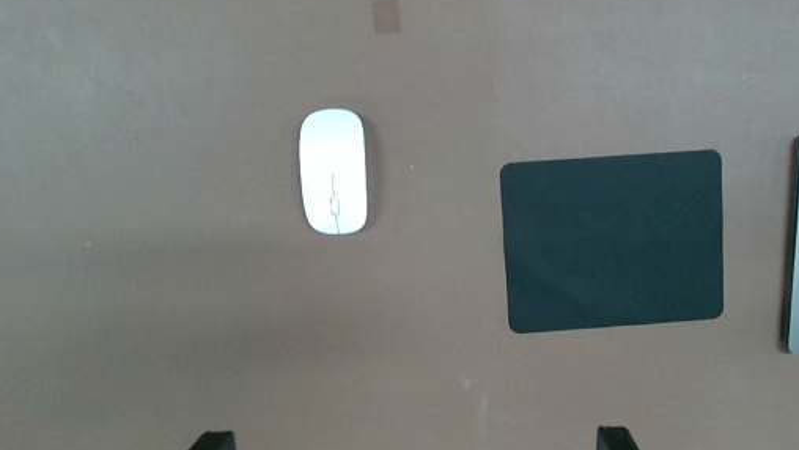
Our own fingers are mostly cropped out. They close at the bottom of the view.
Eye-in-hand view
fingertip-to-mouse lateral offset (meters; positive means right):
-0.10
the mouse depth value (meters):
0.55
